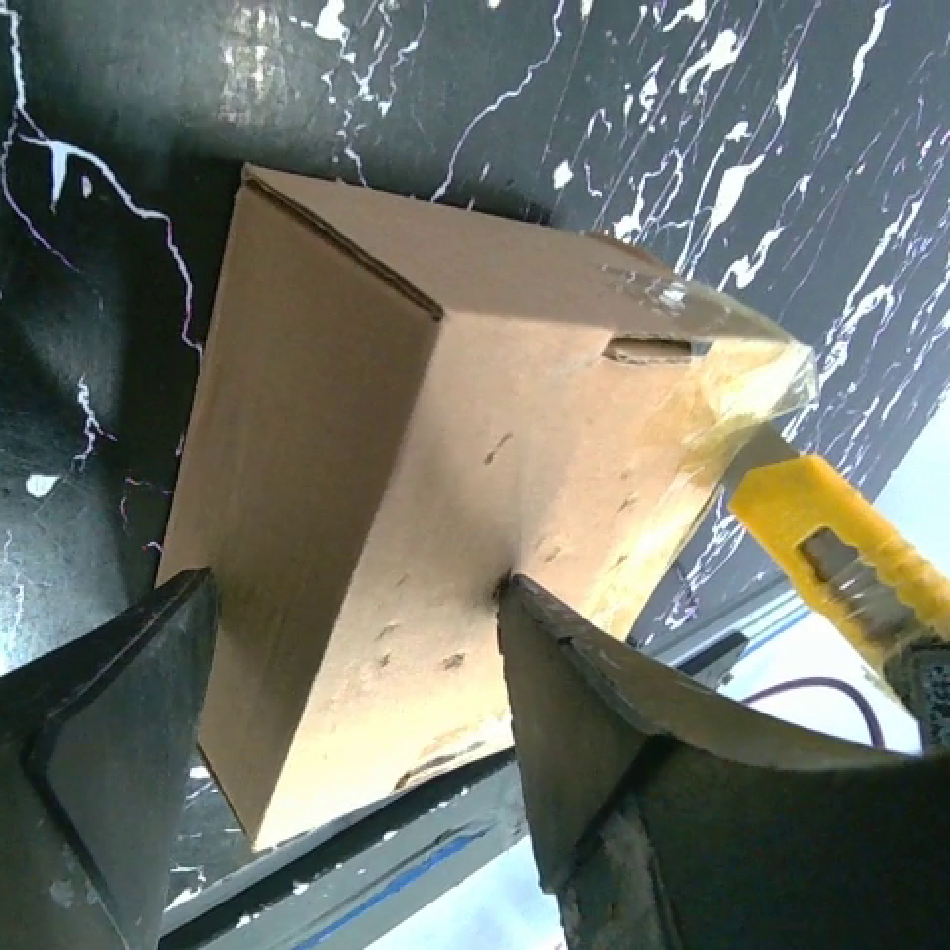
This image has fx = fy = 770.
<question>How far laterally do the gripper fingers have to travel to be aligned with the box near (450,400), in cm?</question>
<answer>1.4 cm to the right.</answer>
